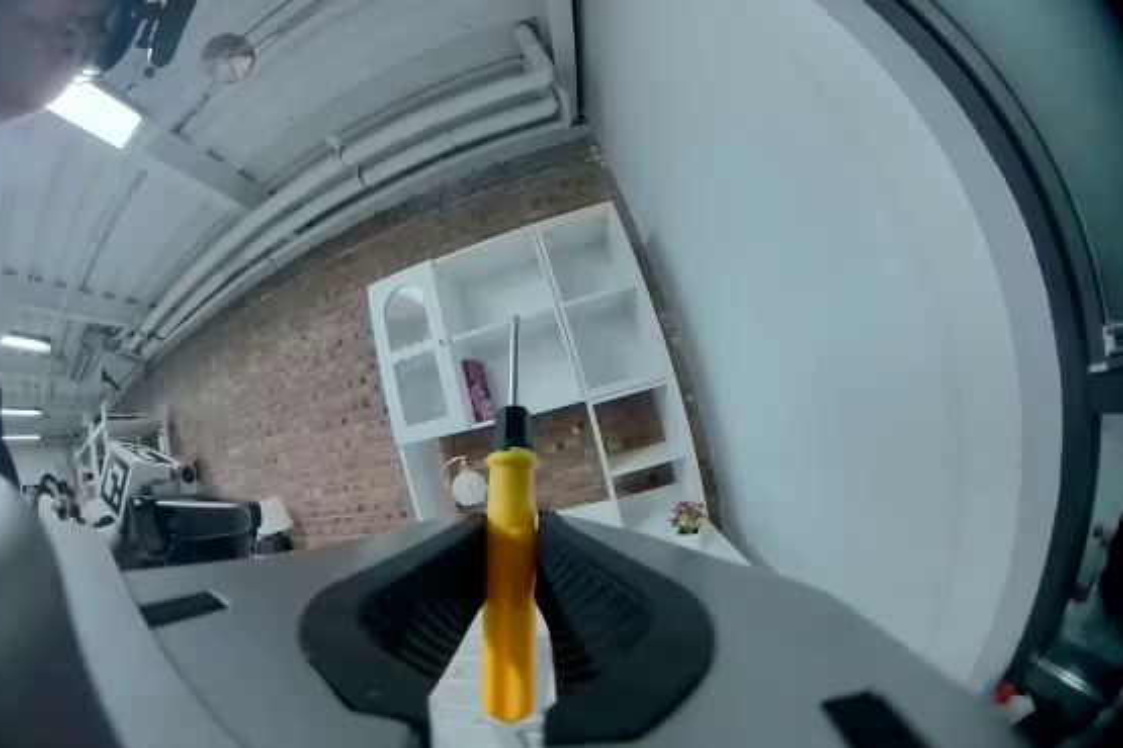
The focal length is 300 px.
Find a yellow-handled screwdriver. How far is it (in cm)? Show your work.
Position in the image: (510, 583)
Edge pixels: (485, 520), (536, 520)
Size in the image = 536 - 485 = 51 px
True size: about 1.8 cm
Depth = focal length * true size / size in the image = 300 * 1.8 / 51 = 10.6 cm
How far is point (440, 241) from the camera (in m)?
1.50
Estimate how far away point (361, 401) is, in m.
1.49
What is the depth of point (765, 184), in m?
0.47
